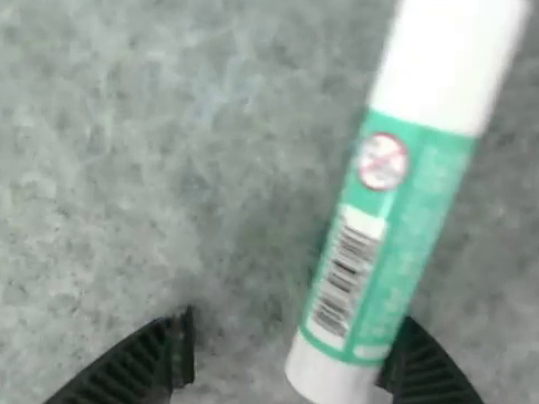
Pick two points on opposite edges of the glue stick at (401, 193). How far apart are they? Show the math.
Physical span ≈ 2.0 cm
Opposite edges: (345, 175), (448, 209)
Apparent span = sqrt((448 - 345)^2 + (209 - 175)^2) = 108 px
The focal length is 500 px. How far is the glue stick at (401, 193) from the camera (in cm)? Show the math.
Depth = focal length * physical span / apparent span = 500 * 2.0 / 108 = 9.3 cm
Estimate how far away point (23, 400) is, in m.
0.128
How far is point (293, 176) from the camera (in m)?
0.109
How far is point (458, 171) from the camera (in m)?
0.092
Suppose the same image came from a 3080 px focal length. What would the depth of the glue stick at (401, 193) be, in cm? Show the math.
Depth = focal length * physical span / apparent span = 3080 * 2.0 / 108 = 57.0 cm
